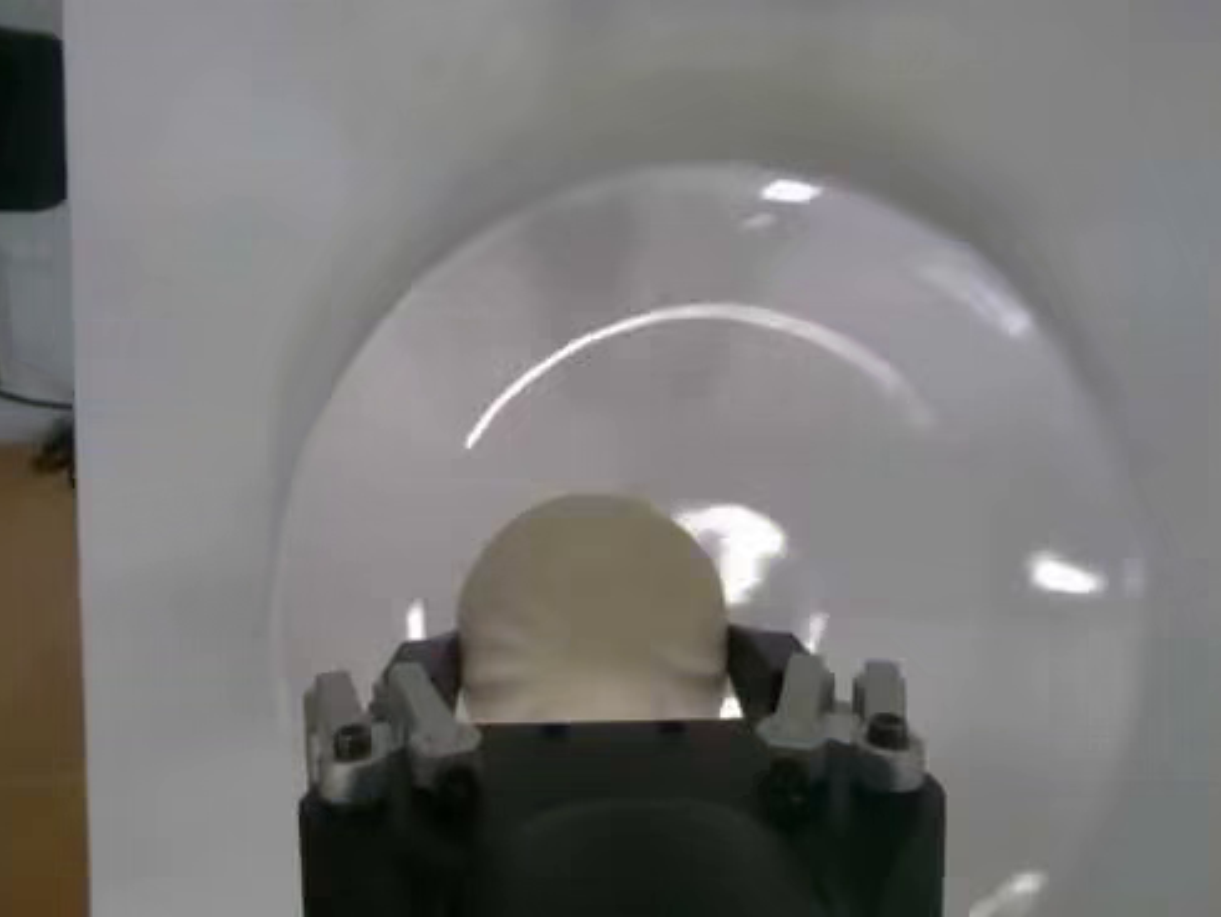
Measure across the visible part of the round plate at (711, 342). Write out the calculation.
Real size: about 31.2 cm
Opposite edges: (351, 367), (1140, 631)
Size in the image = sqrt((1140 - 351)^2 + (631 - 367)^2) = 832 px
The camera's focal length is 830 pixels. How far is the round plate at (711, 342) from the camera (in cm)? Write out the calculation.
Distance = focal length * real size / size in the image = 830 * 31.2 / 832 = 31.1 cm
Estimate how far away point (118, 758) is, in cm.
30.7
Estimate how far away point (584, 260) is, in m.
0.303
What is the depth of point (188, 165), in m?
0.315
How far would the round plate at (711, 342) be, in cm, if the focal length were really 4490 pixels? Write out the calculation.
Distance = focal length * real size / size in the image = 4490 * 31.2 / 832 = 168.4 cm
